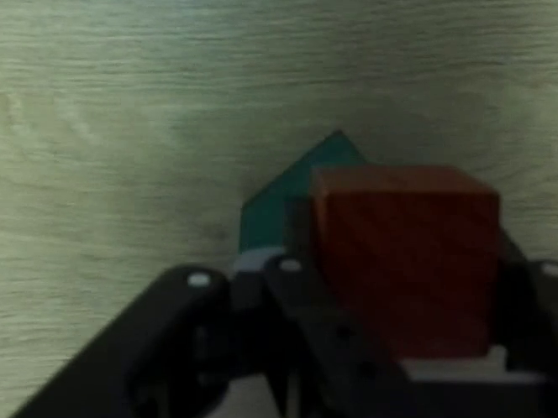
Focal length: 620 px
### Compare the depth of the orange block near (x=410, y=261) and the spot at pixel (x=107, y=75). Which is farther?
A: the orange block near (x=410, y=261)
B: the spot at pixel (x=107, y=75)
B

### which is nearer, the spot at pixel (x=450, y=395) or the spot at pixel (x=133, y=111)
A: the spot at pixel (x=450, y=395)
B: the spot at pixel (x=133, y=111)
A

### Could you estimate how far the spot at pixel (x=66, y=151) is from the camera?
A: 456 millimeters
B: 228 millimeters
B

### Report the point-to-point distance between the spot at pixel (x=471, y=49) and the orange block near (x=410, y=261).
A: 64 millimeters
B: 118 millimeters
B

